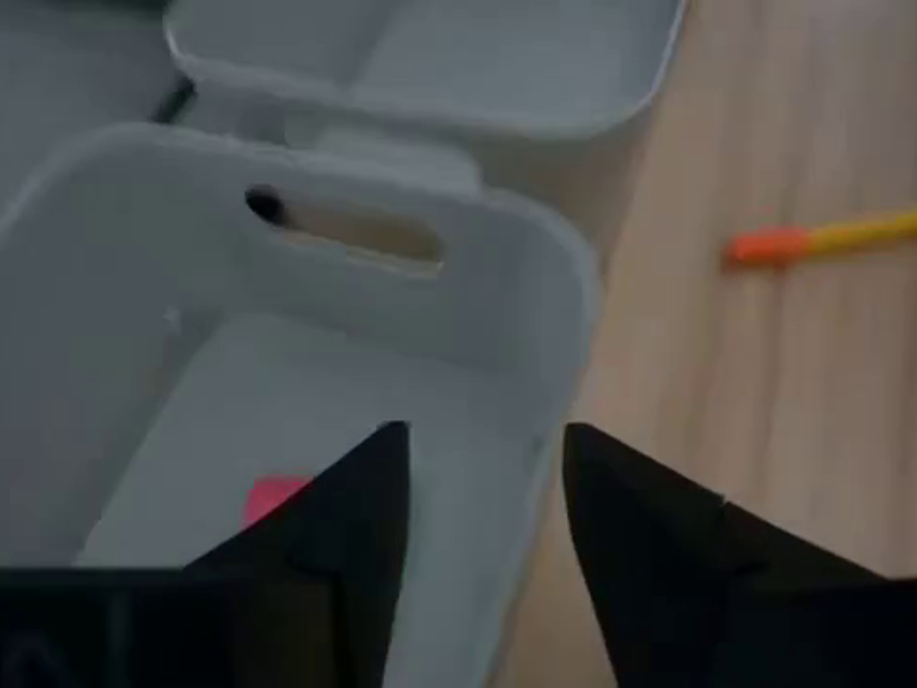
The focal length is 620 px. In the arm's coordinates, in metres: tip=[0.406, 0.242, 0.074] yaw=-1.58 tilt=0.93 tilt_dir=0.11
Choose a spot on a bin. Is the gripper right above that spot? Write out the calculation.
Bin: pixel (304, 364)
Where the gripper would land: (520, 563)
Error right in the picture ≈ -0.068 m
Error up in the picture ≈ 0.065 m
Picture right, in the arm's axes = (cos(yaw), sin(yaw)) = (cos(-1.58), sin(-1.58)) = (-0.009, -1.000)
Picture up, in the arm's axes = (-sin(yaw), cos(yaw)) = (1.000, -0.009)
Move = error right × picture right + error up × picture up = -0.068 × (-0.009, -1.000) + 0.065 × (1.000, -0.009) = (0.066, 0.067) m
Target = tip + move = (0.406, 0.242) + (0.066, 0.067) = (0.472, 0.309) m
Distance to move = √(0.066² + 0.067²) = 0.094 m
Lined up (within 0.02 m)? 0.094 ≥ 0.02, so no
